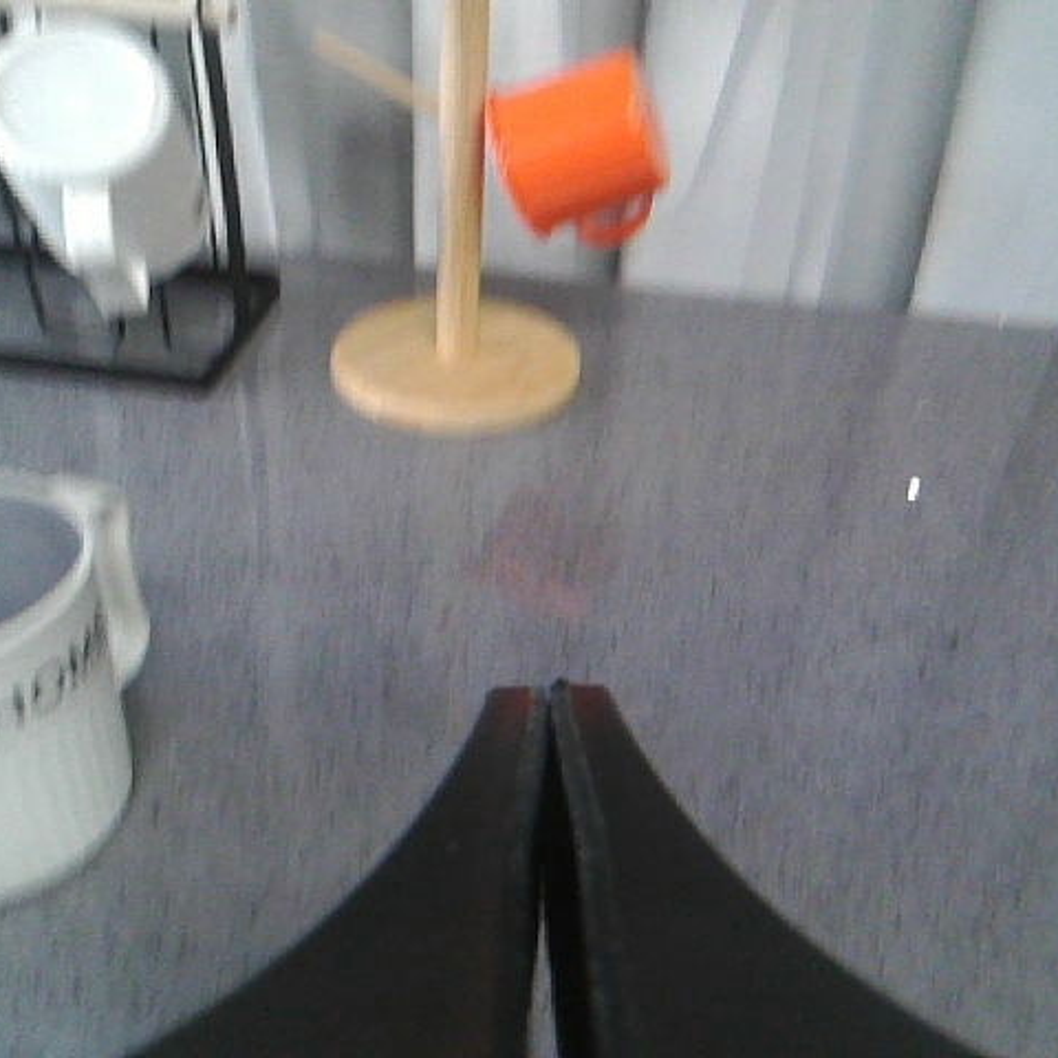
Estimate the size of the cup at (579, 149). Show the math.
Physical size ≈ 9.1 cm
Edges: (555, 78), (612, 245)
Apparent size = √((612 - 555)² + (245 - 78)²) = 176 px
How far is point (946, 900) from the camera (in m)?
0.337
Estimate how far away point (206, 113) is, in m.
0.567
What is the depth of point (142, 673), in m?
0.390
